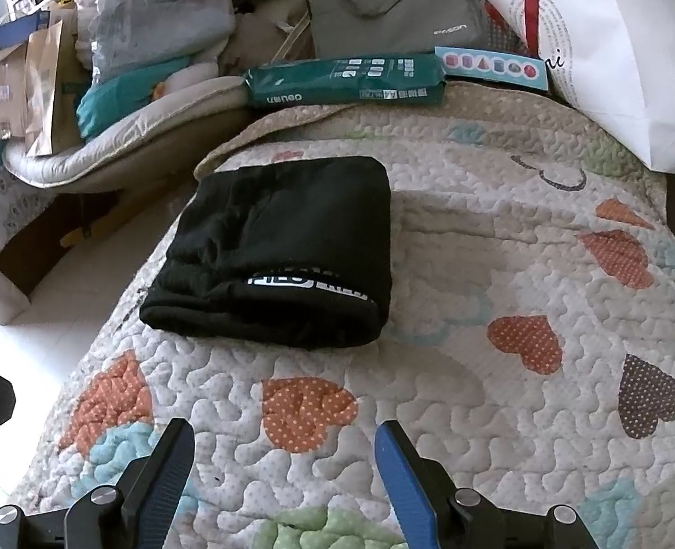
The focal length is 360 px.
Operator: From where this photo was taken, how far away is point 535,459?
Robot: 17.5cm
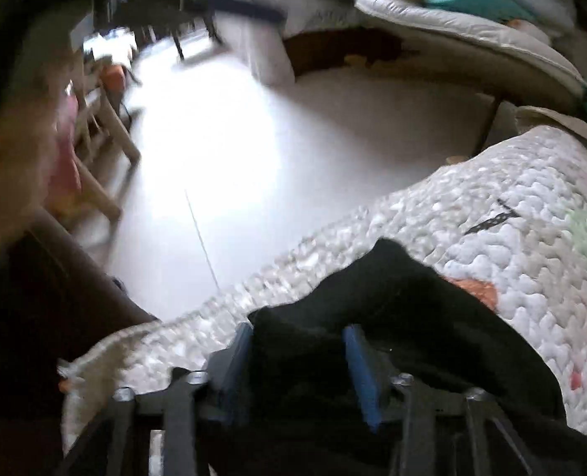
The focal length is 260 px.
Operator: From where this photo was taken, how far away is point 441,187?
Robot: 20.9cm
